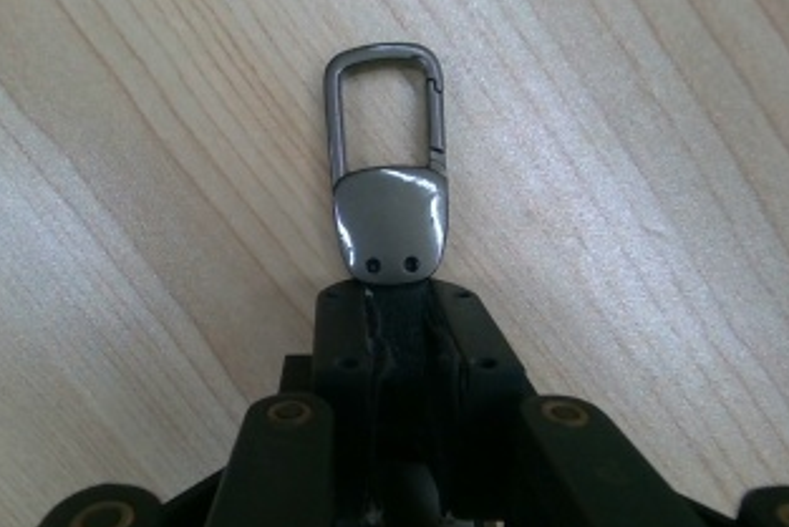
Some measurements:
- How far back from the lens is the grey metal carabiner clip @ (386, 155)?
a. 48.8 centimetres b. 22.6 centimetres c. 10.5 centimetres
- c
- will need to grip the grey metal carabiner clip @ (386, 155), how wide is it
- 2.0 centimetres.
